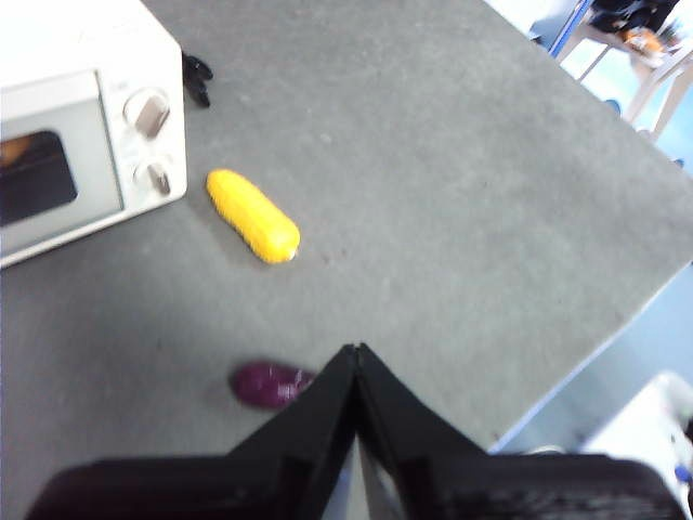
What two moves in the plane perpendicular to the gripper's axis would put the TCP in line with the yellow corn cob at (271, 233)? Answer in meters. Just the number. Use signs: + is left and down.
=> [0.085, 0.076]
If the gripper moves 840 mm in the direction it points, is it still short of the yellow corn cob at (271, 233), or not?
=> nope
